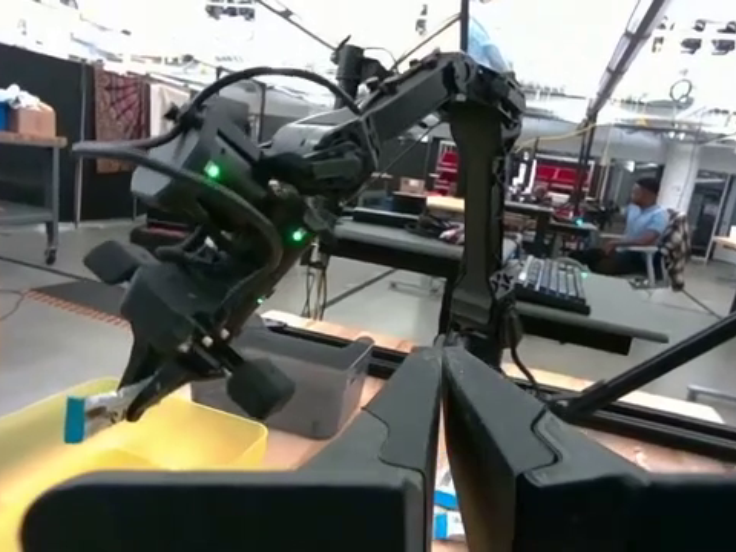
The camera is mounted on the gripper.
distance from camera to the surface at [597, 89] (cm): 387.3
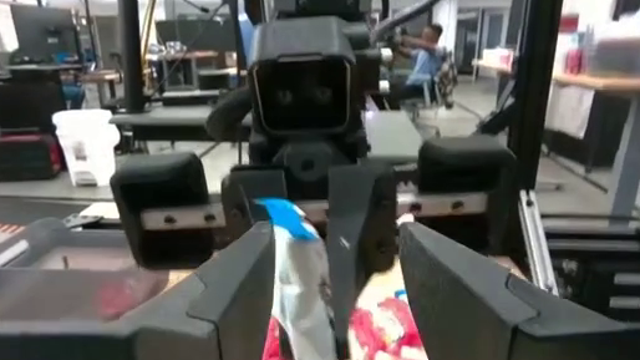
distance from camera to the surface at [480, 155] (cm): 18.3
